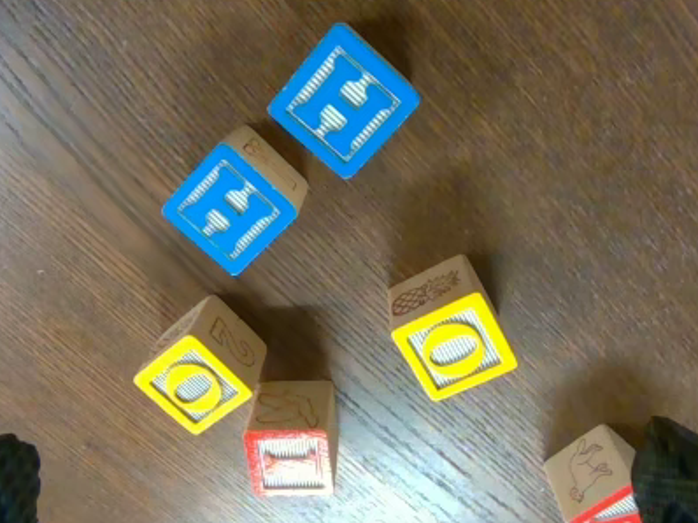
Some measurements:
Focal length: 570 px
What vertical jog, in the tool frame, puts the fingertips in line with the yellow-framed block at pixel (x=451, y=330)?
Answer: 2.3 centimeters down
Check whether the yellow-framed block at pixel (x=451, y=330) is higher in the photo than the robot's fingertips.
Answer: Yes
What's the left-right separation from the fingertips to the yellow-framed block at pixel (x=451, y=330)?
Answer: 4.2 centimeters right
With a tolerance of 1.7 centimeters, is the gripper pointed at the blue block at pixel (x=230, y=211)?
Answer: No
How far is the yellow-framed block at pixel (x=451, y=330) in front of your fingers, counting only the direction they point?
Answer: Around 7.7 centimeters
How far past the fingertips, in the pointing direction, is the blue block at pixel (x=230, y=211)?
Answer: Around 8.4 centimeters
